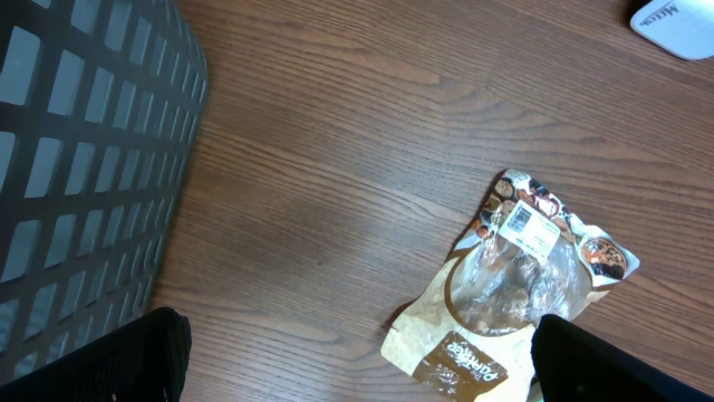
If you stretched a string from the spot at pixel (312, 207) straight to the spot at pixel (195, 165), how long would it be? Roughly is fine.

approx. 12 cm

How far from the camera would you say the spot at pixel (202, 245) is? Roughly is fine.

approx. 37 cm

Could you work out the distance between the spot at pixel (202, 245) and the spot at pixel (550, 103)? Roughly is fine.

approx. 39 cm

